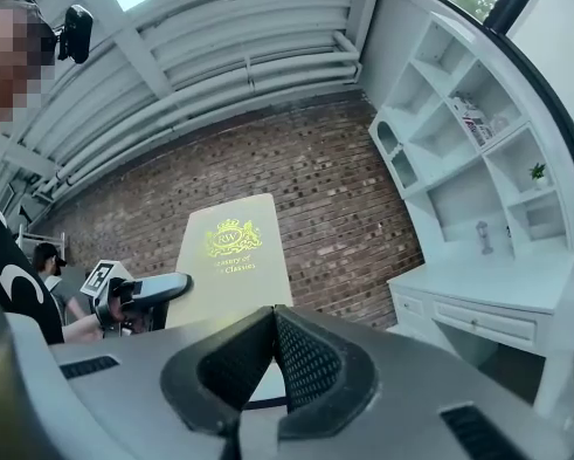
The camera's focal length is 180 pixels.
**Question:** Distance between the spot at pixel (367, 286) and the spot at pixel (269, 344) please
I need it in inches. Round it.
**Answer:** The distance is about 53 inches.

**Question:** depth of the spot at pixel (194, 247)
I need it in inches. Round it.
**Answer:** 10 inches or so.

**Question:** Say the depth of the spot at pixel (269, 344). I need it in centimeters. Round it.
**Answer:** About 10 centimeters.

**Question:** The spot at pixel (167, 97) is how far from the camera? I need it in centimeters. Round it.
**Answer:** Roughly 103 centimeters.

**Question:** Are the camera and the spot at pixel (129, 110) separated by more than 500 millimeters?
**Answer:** Yes.

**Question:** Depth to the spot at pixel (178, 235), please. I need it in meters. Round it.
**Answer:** Estimated at 1.31 meters.

